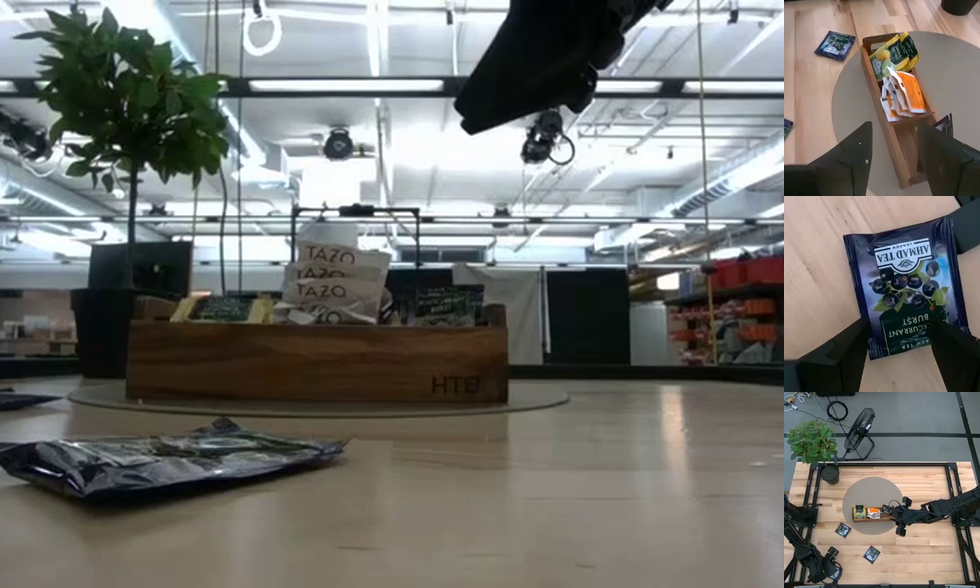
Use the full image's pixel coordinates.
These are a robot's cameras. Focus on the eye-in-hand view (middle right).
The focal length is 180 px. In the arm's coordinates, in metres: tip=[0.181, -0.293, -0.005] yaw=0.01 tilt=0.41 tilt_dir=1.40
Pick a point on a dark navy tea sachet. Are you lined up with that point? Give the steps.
Dark navy tea sachet: at (906, 289)
Spot straight below the gripper: (899, 326)
Error right in the image ≈ 0.003 m
Error up in the image ≈ 0.023 m
Image right, in the arm's axes = (cos(yaw), sin(yaw)) = (cos(0.01), sin(0.01)) = (1.000, 0.010)
Image up, in the arm's axes = (-sin(yaw), cos(yaw)) = (-0.010, 1.000)
Move = error right × image right + error up × image up = 0.003 × (1.000, 0.010) + 0.023 × (-0.010, 1.000) = (0.003, 0.023) m
Target = tip + move = (0.181, -0.293) + (0.003, 0.023) = (0.184, -0.270) m
Length of the move = √(0.003² + 0.023²) = 0.023 m
Lined up (within 0.02 m)? 0.023 ≥ 0.02, so no
